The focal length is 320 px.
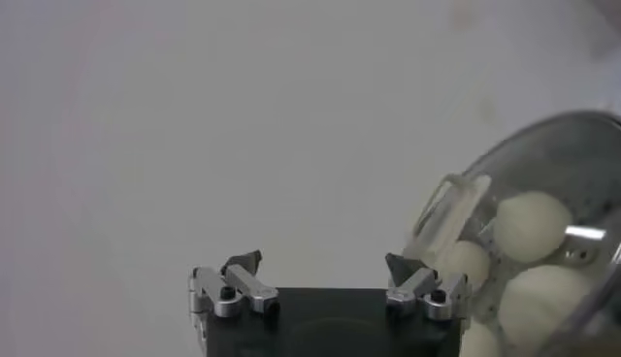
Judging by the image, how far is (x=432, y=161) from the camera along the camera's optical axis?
676 millimetres

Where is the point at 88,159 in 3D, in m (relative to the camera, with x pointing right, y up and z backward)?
(-0.454, 0.041, -0.643)

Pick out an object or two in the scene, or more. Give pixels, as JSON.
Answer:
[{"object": "lid handle", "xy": [451, 210]}]

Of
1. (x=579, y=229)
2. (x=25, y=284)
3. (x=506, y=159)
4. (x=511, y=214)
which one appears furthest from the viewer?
(x=25, y=284)

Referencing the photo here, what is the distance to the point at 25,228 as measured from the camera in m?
0.624

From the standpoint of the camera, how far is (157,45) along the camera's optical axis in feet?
2.184

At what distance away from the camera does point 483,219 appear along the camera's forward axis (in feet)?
1.325

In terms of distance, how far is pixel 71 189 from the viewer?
0.637 m

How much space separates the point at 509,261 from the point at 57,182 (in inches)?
31.08

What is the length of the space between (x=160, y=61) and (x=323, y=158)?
15.69 inches

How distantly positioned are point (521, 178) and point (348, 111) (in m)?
0.390

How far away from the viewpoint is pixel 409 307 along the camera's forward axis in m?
0.150

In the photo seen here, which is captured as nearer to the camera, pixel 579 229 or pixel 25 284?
pixel 579 229

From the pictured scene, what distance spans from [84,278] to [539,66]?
106.3cm

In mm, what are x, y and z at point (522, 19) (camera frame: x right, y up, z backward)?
(482, 366, -724)

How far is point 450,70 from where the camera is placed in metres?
0.703

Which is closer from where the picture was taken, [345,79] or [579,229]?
[579,229]

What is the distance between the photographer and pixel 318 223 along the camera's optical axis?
656 millimetres
